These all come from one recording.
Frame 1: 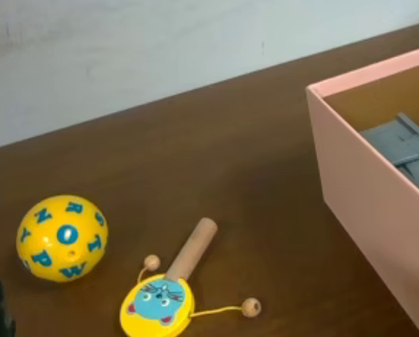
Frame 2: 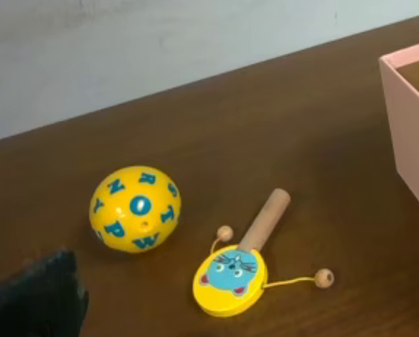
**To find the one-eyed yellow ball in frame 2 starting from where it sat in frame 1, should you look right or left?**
right

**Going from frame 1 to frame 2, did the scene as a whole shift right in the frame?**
yes

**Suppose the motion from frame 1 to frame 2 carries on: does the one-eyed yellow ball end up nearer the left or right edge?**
right

